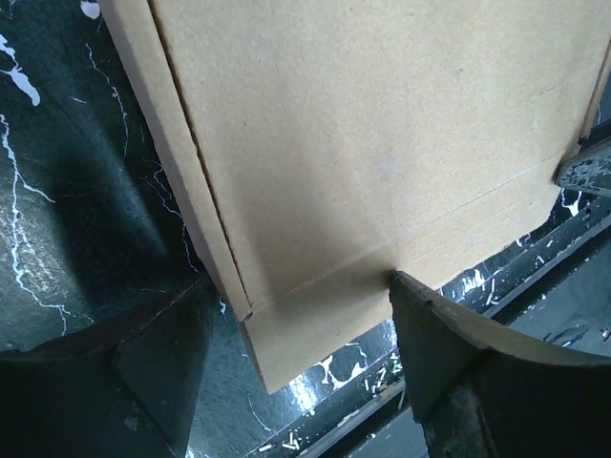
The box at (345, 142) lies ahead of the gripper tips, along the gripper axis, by 0.014 metres.
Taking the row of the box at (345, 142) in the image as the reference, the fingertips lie below it.
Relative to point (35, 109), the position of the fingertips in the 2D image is lower.
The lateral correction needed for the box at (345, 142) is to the right.
